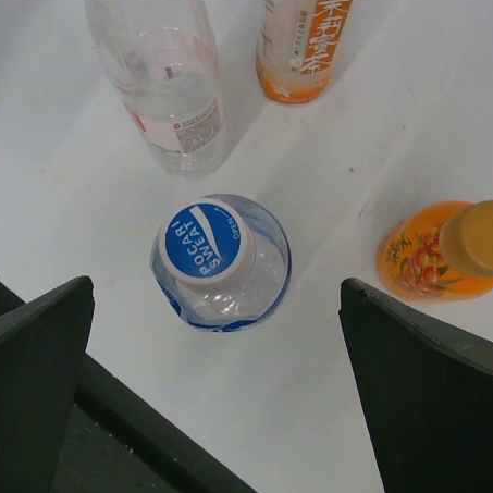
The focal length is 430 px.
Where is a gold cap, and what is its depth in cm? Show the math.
Pixel: (490, 238)
Endpoints: (489, 200), (489, 276)
Span in pixels = 276 - 200 = 76 px
Physical span ≈ 3.9 cm
Distance = focal length × physical span / span in pixels = 430 × 3.9 / 76 = 22.1 cm
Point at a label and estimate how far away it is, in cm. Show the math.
Pixel: (187, 135)
Endpoints: (141, 132), (221, 123)
Span in pixels = √((221 - 141)² + (132 - 123)²) = 81 px
Physical span ≈ 5.4 cm
Distance = focal length × physical span / span in pixels = 430 × 5.4 / 81 = 28.7 cm
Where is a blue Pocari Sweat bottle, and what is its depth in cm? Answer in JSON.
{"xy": [221, 253], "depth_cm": 13.5}
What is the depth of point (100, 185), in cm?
36.2
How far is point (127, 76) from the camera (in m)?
0.22
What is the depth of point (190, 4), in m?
0.20
